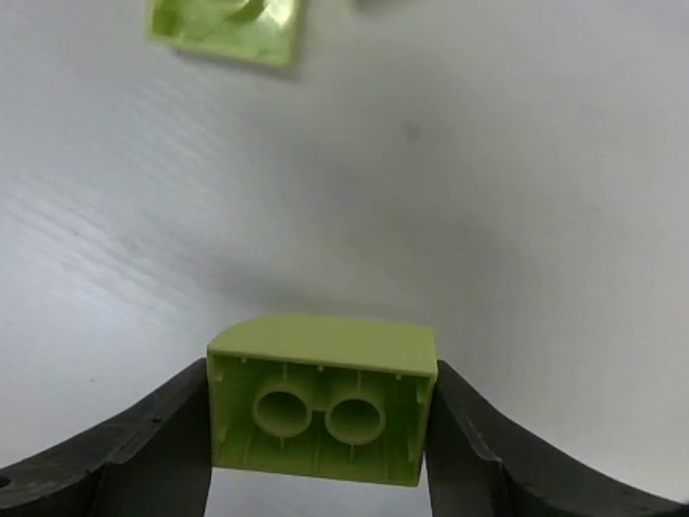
Query: Is the spot at pixel x=281, y=267 or the held lime brick at pixel x=323, y=403 the nearer one?
Result: the held lime brick at pixel x=323, y=403
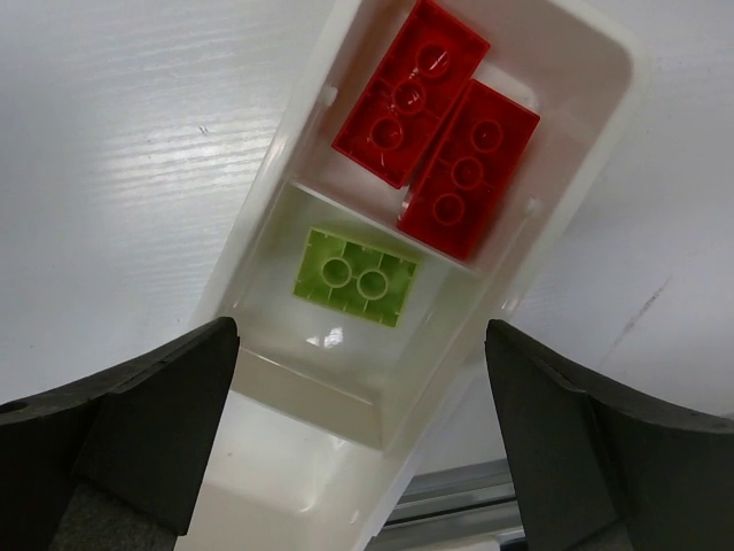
Query: Is the sorted green brick at pixel x=357, y=277 or the spot at pixel x=255, y=483 the nearer one?
Result: the sorted green brick at pixel x=357, y=277
